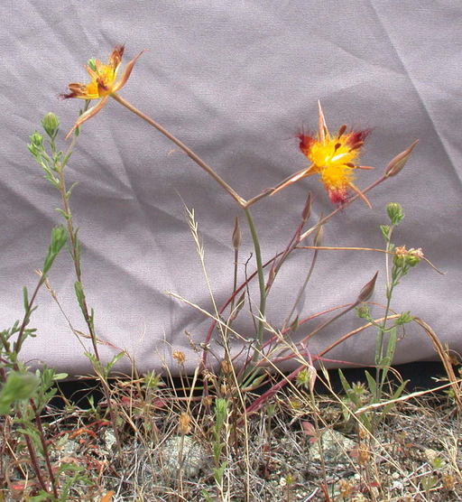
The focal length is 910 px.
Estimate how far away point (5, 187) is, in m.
0.463
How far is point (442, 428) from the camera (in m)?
0.463
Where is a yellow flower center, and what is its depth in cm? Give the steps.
Pixel: (333, 161)
Opposite edges: (327, 135), (341, 188)
Apparent size = sqrt((341 - 327)^2 + (188 - 135)^2) = 55 px
Physical size: about 2.2 cm
Distance = focal length * physical size / apparent size = 910 * 2.2 / 55 = 36.4 cm
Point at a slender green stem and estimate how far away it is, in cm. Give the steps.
Pixel: (385, 317)
Opposite edges: (376, 402), (392, 225)
Apparent size = sqrt((392 - 376)^2 + (402 - 225)^2) = 178 px
Physical size: about 8.8 cm
Distance = focal length * physical size / apparent size = 910 * 8.8 / 178 = 45.0 cm
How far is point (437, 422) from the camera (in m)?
0.463
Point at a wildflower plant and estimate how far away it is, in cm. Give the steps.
Pixel: (320, 162)
Opposite edges: (112, 54), (383, 363)
Apparent size = sqrt((383 - 112)^2 + (363 - 54)^2) = 411 px
Physical size: about 16.9 cm
Distance = focal length * physical size / apparent size = 910 * 16.9 / 411 = 37.4 cm
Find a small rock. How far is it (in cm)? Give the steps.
Pixel: (183, 457)
Opposite edges: (161, 451), (207, 461)
Apparent size = sqrt((207 - 161)^2 + (461 - 451)^2) = 47 px
Physical size: about 2.2 cm
Distance = focal length * physical size / apparent size = 910 * 2.2 / 47 = 42.6 cm
